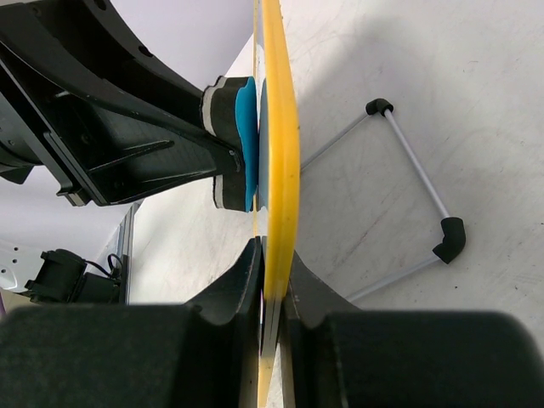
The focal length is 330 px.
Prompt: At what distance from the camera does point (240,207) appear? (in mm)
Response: about 186 mm

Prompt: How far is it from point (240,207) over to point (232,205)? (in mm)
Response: about 5 mm

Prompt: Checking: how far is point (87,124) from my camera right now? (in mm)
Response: about 168 mm

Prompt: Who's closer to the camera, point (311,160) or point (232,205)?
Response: point (232,205)

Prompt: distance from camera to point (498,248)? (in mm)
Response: about 164 mm

